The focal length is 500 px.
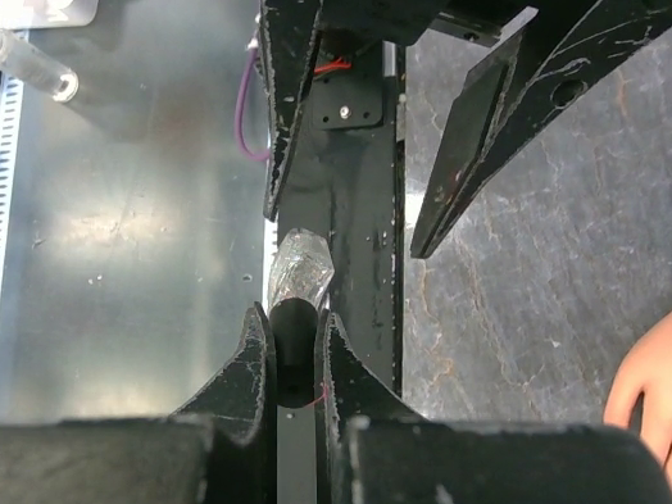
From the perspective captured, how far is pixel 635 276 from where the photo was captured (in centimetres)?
40.9

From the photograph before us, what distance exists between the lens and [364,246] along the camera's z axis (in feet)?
1.53

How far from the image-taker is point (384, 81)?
1.586ft

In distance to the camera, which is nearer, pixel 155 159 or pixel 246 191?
pixel 246 191

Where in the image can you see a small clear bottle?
(300,273)

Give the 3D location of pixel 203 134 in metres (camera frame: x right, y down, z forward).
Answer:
(-0.142, -0.126, 0.530)

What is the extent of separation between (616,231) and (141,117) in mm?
486

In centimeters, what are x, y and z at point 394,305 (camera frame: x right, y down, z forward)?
(5.2, 4.8, 45.3)

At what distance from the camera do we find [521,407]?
0.42 m

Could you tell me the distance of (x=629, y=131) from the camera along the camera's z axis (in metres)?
0.43

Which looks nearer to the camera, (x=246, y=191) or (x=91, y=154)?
(x=246, y=191)

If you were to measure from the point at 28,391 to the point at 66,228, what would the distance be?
188 mm

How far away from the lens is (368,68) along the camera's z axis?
19.04 inches

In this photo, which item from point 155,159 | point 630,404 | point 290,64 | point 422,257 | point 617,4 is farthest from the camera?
point 155,159

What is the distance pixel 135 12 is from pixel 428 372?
52.1 cm

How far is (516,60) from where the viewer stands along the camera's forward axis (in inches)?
5.74

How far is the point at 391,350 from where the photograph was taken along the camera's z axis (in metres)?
0.45

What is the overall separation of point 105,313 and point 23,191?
19.7cm
